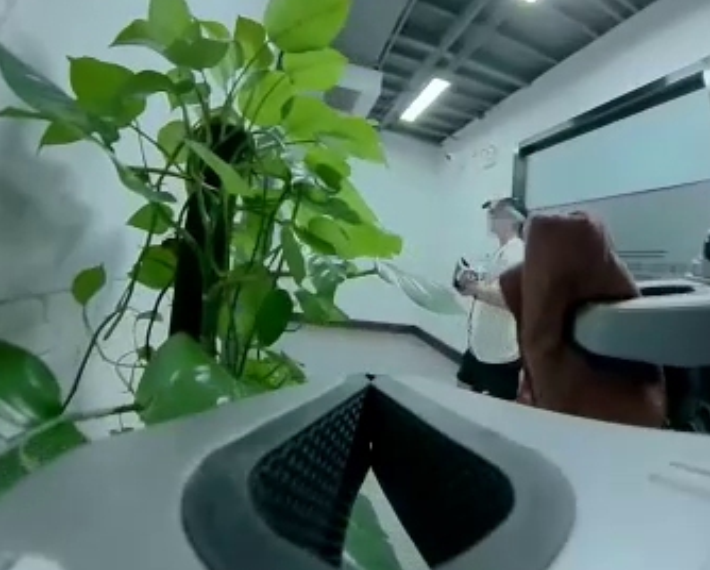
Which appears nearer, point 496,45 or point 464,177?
point 496,45

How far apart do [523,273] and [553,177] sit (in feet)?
10.347

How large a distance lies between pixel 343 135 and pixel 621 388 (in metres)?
0.640

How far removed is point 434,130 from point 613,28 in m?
3.002

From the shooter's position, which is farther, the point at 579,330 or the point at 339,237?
the point at 339,237

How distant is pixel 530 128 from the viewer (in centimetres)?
279.5

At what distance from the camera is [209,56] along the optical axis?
32.4 centimetres

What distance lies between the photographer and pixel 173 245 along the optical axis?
1.593ft

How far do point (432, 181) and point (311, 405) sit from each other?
5029mm

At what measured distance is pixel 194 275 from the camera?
455 mm

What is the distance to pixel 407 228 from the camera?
4.670 m

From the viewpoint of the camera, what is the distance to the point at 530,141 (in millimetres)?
2741

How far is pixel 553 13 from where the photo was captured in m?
1.708

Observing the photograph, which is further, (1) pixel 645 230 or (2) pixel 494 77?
(2) pixel 494 77

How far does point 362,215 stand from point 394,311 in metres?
4.473

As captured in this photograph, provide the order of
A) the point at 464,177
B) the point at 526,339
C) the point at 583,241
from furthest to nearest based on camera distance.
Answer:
the point at 464,177 → the point at 526,339 → the point at 583,241

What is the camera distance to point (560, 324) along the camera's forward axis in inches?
5.78

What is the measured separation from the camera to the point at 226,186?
343mm

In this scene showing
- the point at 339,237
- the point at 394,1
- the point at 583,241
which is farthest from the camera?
the point at 394,1

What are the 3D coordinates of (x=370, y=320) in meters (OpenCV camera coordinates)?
(0.236, 0.531, 4.848)

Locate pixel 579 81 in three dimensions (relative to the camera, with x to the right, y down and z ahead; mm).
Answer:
(2022, -1739, 2105)

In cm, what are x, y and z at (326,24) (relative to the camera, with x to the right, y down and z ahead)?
(-4.6, -36.6, 36.1)

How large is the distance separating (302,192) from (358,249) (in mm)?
159
